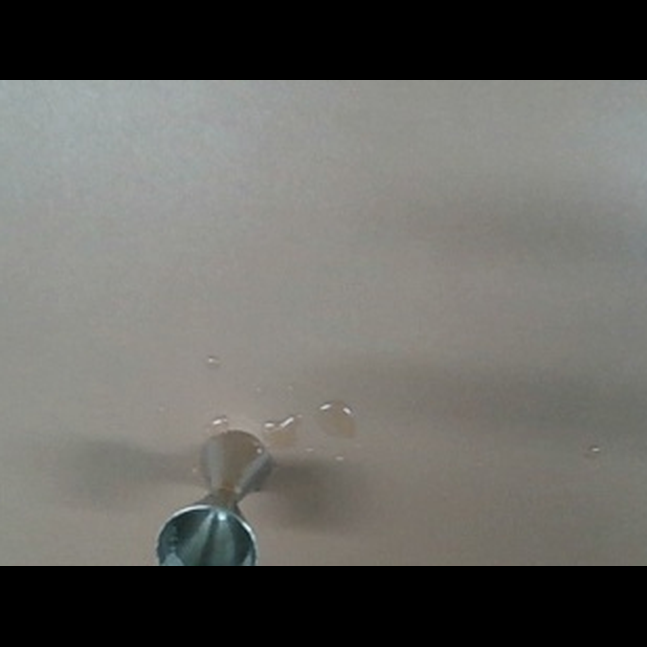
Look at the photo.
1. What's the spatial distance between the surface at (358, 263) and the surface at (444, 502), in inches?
~6.1 inches
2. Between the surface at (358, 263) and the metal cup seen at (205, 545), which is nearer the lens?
the metal cup seen at (205, 545)
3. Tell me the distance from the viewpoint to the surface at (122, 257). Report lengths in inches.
~18.3 inches
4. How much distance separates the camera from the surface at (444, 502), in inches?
~19.4 inches
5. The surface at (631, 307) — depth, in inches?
~18.4 inches
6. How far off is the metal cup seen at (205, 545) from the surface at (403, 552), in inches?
~6.0 inches
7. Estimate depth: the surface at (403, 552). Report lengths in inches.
~19.7 inches
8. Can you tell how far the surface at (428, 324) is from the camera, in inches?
~18.5 inches
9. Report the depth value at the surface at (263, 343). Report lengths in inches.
~18.7 inches
